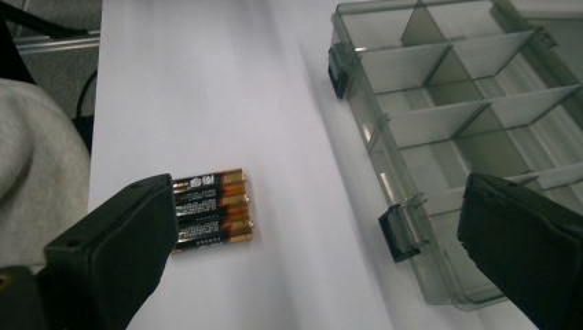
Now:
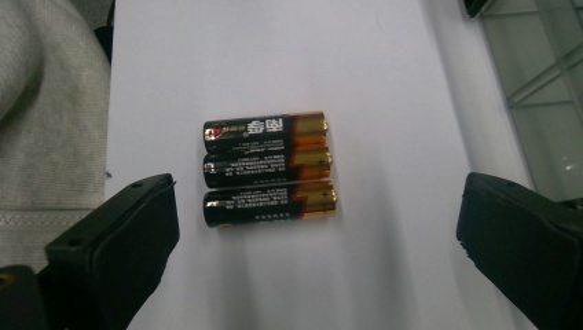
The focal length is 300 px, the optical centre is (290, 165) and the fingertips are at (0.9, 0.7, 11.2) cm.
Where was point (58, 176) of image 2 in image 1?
[43, 238]
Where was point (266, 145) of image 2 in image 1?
[203, 193]
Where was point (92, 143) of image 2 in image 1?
[72, 209]
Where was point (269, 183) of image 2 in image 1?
[206, 219]
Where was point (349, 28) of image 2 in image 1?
[262, 111]
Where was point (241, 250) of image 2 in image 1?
[187, 270]
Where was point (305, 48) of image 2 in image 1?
[231, 127]
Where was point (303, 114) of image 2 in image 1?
[228, 171]
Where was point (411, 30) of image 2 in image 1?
[304, 109]
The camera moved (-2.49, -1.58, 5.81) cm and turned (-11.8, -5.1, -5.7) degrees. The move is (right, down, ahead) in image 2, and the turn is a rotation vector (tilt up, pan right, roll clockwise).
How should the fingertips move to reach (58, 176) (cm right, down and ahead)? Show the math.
Match in image 1: (43, 238)
Lens distortion: small
Corrected for the turn = (43, 238) rotated by (11.8, 5.1, 5.7) degrees = (86, 151)
Disparity in x = 86 − 58 = 28 px
Pixels from centre = 86 − 290 = -204 px
Depth = (focal length × move right − pixels from centre × move ahead) / disparity = (300 × (-2.49) − (-204) × 5.81) / 28 = (-747 − (-1185.24)) / 28 = 438.24 / 28 = 15.7 cm
Right of the camera ≈ -12.3 cm
Down from the camera ≈ 0.6 cm
From the fingertips = (right, down, depth) − fingertips = (-12.3, 0.6, 15.7) − (0.9, 0.7, 11.2) = (-13.2, -0.1, 4.5) cm
If I closed now, would that point be between the fingertips? no
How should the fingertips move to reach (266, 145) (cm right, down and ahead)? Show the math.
Match in image 1: (203, 193)
Lens distortion: small
Corrected for the turn = (203, 193) rotated by (11.8, 5.1, 5.7) degrees = (232, 124)
Disparity in x = 232 − 266 = -34 px
Pixels from centre = 232 − 290 = -58 px
Depth = (focal length × move right − pixels from centre × move ahead) / disparity = (300 × (-2.49) − (-58) × 5.81) / (-34) = (-747 − (-336.98)) / (-34) = -410.02 / (-34) = 12.1 cm
Right of the camera = (x − centre x) × depth / focal length = (266 − 290) × 12.1 / 300 = -1.0 cm
Down from the camera = (y − centre y) × depth / focal length = (145 − 165) × 12.1 / 300 = -0.8 cm
From the fingertips = (right, down, depth) − fingertips = (-1.0, -0.8, 12.1) − (0.9, 0.7, 11.2) = (-1.9, -1.5, 0.9) cm
If I closed now, would that point be between the fingertips? maybe
